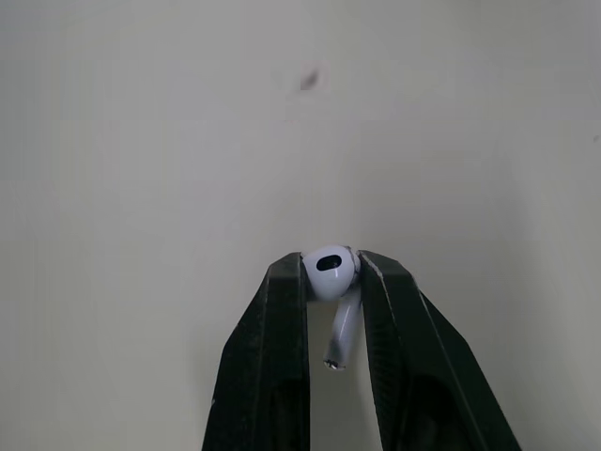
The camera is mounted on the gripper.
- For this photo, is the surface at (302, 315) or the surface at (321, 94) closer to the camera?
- the surface at (302, 315)
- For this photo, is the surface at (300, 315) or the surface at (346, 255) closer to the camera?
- the surface at (300, 315)
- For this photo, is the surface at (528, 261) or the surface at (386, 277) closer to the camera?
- the surface at (386, 277)
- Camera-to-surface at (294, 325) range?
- roughly 0.068 m
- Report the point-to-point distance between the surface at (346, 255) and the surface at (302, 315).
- roughly 0.027 m
